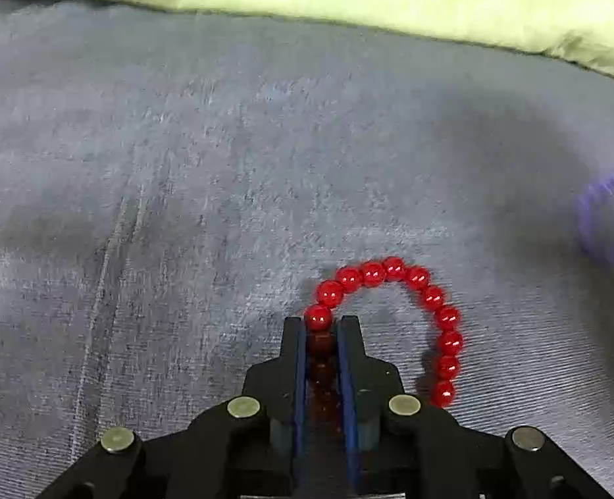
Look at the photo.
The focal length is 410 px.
**What's the camera depth reading for the point at [420, 87]?**
22.3 centimetres

**Tell me the distance from the viewpoint to the point at [85, 220].**
14.6 centimetres

**Which is farther from the spot the photo was taken from, the point at [253, 151] or the point at [66, 371]?**
the point at [253, 151]

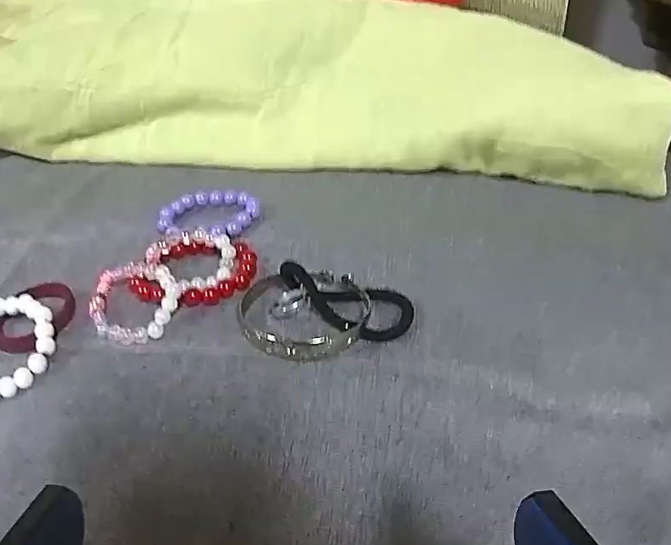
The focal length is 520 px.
**What's the camera depth reading for the point at [160, 532]?**
15.8 centimetres

**Tell me the distance from the viewpoint to the point at [591, 89].**
35.2 centimetres

**Which is farther from the spot the photo was taken from, the point at [150, 227] or the point at [299, 51]?**
the point at [299, 51]

